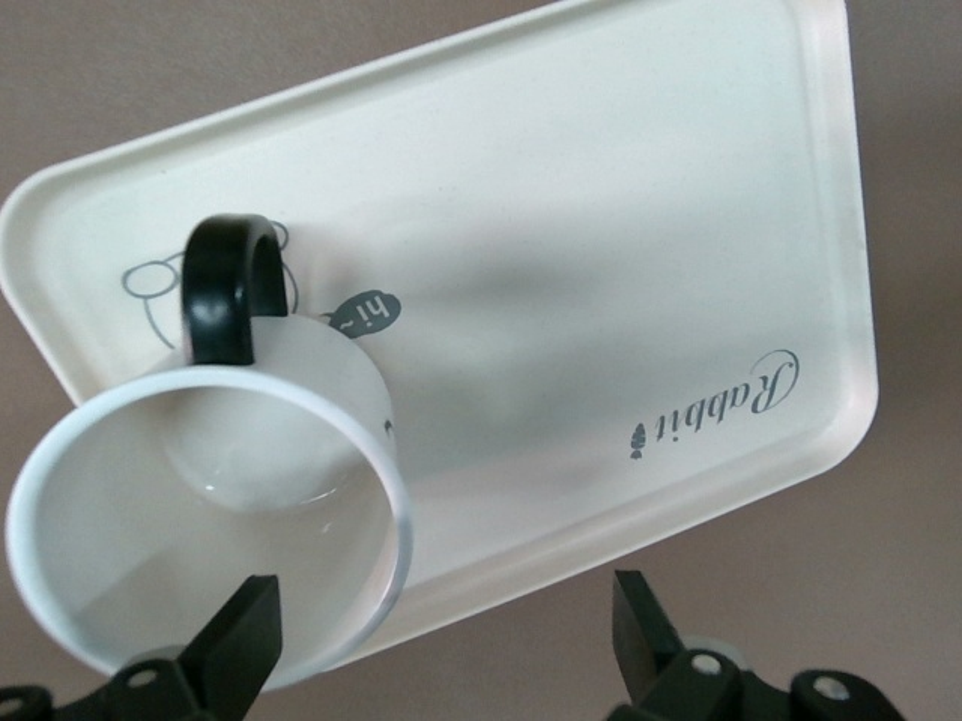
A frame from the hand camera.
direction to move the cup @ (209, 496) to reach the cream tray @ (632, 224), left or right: right
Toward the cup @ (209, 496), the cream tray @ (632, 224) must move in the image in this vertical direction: down.
